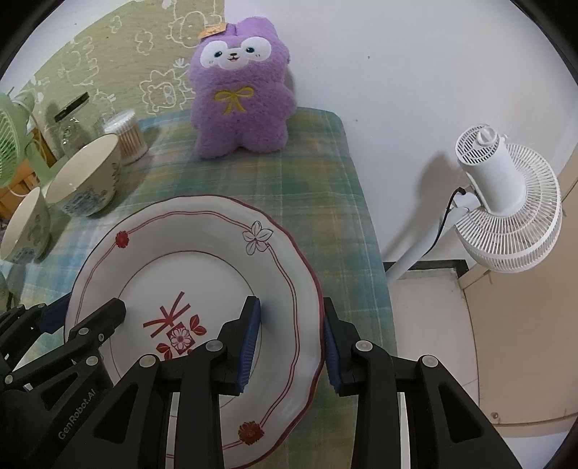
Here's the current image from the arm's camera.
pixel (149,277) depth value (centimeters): 13.9
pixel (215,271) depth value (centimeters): 14.3
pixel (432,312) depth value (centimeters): 87.4
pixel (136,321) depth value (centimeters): 12.2
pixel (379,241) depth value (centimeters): 73.8
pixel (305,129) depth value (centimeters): 29.3
